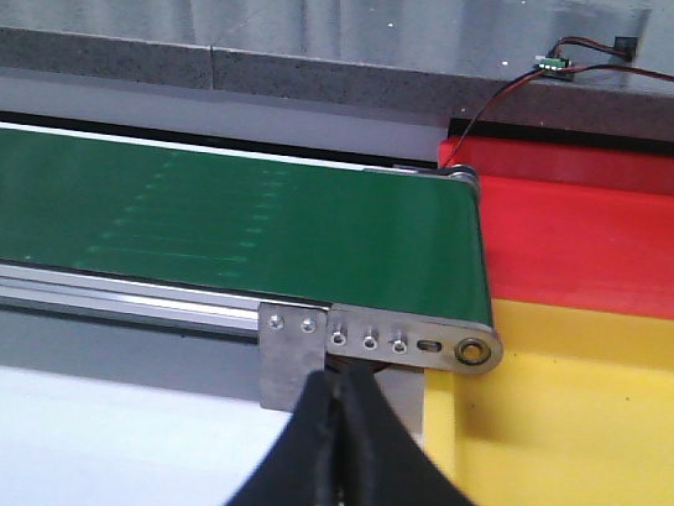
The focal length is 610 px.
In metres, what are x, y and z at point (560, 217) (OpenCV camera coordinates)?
(0.187, -0.030, 0.513)

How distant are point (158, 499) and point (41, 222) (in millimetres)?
160

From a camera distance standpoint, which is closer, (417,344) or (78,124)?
(417,344)

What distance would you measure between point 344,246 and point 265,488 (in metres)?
0.257

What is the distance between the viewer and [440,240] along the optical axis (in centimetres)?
34.0

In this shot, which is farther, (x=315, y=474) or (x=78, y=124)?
(x=78, y=124)

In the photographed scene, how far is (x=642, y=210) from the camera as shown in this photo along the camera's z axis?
0.529m

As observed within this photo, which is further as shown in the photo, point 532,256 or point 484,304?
point 532,256

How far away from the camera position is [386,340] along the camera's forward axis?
0.938ft

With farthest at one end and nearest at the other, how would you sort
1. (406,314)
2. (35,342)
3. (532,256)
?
(532,256) > (35,342) > (406,314)

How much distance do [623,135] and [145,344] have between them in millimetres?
433

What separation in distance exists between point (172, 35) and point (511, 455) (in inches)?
18.40

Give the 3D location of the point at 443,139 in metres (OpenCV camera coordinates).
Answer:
(0.100, -0.107, 0.575)

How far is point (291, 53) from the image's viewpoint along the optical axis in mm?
542

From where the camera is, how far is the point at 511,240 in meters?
0.474

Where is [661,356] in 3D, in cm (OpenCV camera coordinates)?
(18.8, 6.0, 35.8)

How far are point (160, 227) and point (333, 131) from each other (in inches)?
11.37

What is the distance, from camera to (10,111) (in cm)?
62.5

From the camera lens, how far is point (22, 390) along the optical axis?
0.323 m

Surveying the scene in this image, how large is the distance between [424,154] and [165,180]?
0.935ft

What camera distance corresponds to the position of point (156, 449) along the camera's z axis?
0.975ft

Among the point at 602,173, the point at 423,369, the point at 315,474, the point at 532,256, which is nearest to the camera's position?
the point at 315,474

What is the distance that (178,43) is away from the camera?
1.798 feet
